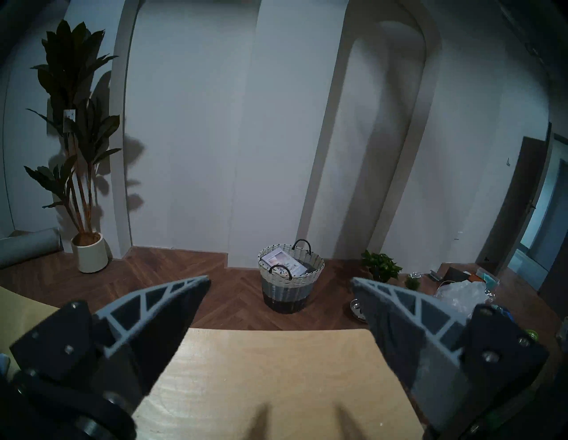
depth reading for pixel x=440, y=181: 1.63 m
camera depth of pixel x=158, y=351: 0.07 m
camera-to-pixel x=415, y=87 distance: 1.48 m
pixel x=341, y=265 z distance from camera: 1.95 m
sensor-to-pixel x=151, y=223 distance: 1.60 m
